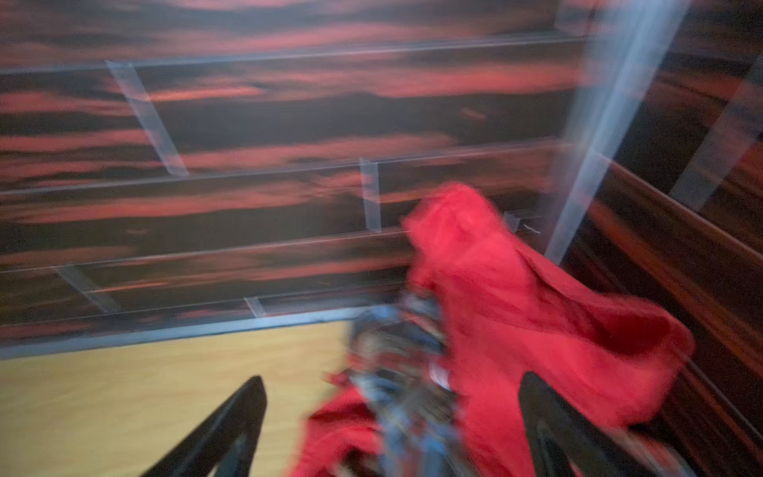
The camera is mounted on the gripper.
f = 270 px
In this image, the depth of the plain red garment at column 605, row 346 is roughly 27.7 cm.
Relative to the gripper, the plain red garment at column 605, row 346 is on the right.
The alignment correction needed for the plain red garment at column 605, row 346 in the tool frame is 22.9 cm to the right and 13.5 cm down.
